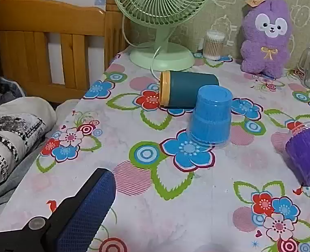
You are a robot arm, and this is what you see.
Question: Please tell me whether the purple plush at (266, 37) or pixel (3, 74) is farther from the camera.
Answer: Pixel (3, 74)

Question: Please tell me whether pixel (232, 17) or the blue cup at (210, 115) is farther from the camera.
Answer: Pixel (232, 17)

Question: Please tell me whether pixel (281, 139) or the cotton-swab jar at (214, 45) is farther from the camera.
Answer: The cotton-swab jar at (214, 45)

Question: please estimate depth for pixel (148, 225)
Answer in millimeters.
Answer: 278 millimeters

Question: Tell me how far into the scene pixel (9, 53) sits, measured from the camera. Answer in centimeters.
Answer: 82.2 centimeters

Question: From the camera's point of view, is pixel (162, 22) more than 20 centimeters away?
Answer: Yes

